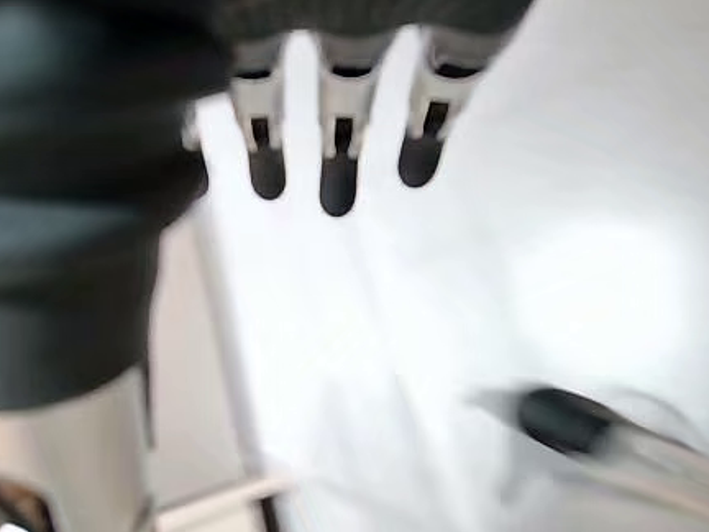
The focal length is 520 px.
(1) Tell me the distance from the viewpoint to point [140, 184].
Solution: 6.6 centimeters.
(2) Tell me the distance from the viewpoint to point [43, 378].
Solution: 7.3 centimeters.
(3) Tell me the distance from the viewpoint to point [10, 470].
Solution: 8.5 centimeters.
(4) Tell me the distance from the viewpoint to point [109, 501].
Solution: 9.0 centimeters.
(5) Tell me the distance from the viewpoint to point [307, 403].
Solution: 78.7 centimeters.
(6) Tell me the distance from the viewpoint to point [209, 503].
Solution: 71.0 centimeters.
